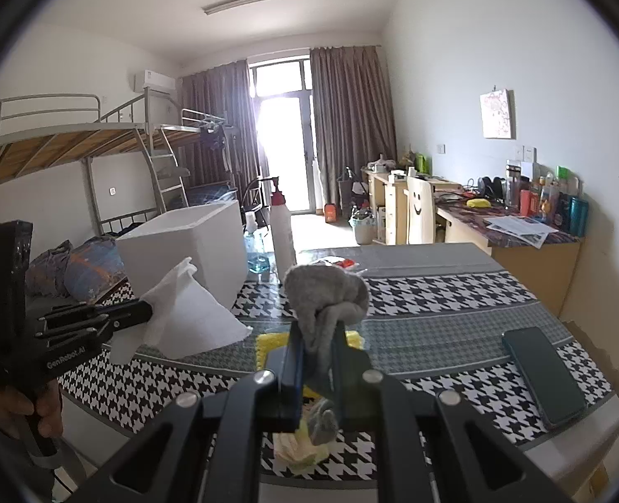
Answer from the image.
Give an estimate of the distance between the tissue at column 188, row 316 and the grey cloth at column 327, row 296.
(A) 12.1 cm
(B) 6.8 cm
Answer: A
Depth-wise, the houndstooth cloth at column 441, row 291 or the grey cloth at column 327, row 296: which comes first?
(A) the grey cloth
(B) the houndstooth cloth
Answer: A
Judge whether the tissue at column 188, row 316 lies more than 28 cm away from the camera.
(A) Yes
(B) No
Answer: B
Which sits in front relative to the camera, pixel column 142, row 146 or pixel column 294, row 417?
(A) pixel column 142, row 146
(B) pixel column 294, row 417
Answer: B
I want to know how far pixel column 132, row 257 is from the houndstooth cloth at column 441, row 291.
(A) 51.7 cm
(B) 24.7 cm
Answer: A
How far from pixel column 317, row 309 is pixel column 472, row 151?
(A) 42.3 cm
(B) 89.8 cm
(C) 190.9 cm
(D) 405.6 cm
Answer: C
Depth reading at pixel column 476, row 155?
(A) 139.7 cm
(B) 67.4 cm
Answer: A
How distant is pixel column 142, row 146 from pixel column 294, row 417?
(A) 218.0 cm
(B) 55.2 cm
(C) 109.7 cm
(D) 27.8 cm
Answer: A
